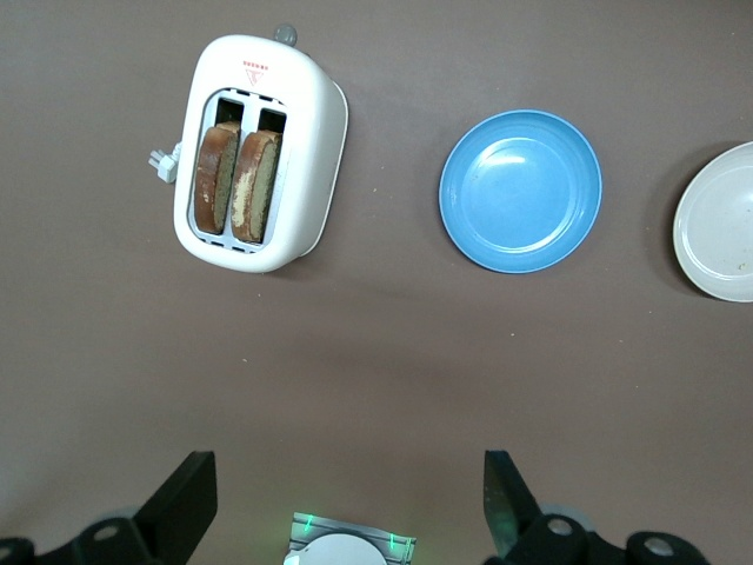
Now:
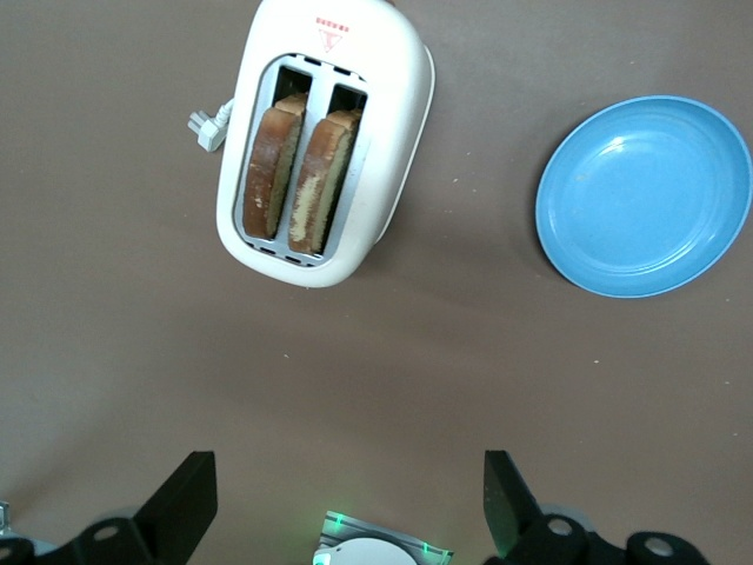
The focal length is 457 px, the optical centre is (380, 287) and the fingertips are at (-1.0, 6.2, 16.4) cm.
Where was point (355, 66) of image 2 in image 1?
[275, 94]
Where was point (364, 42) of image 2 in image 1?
[280, 76]
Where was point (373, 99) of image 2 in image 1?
[291, 117]
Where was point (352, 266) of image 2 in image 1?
[287, 250]
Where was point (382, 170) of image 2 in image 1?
[303, 169]
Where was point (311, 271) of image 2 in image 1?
[253, 256]
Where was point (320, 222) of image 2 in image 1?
[256, 213]
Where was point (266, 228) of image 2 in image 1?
[214, 221]
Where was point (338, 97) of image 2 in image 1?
[265, 119]
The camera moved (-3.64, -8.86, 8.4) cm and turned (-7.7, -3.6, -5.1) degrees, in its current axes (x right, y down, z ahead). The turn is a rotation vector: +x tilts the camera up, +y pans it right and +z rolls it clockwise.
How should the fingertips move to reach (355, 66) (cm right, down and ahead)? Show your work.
In image 1: (275, 94)
Lens distortion: small
Without the rotation = (275, 94) rotated by (7.7, 3.6, 5.1) degrees = (320, 12)
Parallax in y = 12 − 66 = -54 px
Pixels from centre = 12 − 287 = -275 px
Depth = (focal length × move down − pixels from centre × move ahead) ÷ parallax = (457 × (-8.86) − (-275) × 8.4) ÷ (-54) = (-4049.02 − (-2310)) ÷ (-54) = -1739.02 ÷ (-54) = 32.2 cm
Right of the camera = (x − centre x) × depth ÷ focal length = (355 − 380) × 32.2 ÷ 457 = -1.8 cm
Down from the camera = (y − centre y) × depth ÷ focal length = (66 − 287) × 32.2 ÷ 457 = -15.6 cm
From the fingertips = (right, down, depth) − fingertips = (-1.8, -15.6, 32.2) − (-1.0, 6.2, 16.4) = (-0.8, -21.8, 15.8) cm
If I closed now, would that point be between the fingertips? no
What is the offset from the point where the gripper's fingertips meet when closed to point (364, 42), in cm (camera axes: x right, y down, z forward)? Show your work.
In image 1: (280, 76)
Lens distortion: small
Without the rotation = (280, 76) rotated by (7.7, 3.6, 5.1) degrees = (326, -9)
Parallax in y = -9 − 42 = -51 px
Pixels from centre = -9 − 287 = -296 px
Depth = (focal length × move down − pixels from centre × move ahead) ÷ parallax = (457 × (-8.86) − (-296) × 8.4) ÷ (-51) = (-4049.02 − (-2486.4)) ÷ (-51) = -1562.62 ÷ (-51) = 30.6 cm
Right of the camera = (x − centre x) × depth ÷ focal length = (364 − 380) × 30.6 ÷ 457 = -1.1 cm
Down from the camera = (y − centre y) × depth ÷ focal length = (42 − 287) × 30.6 ÷ 457 = -16.4 cm
From the fingertips = (right, down, depth) − fingertips = (-1.1, -16.4, 30.6) − (-1.0, 6.2, 16.4) = (-0.1, -22.6, 14.2) cm
If I closed now, would that point be between the fingertips? no
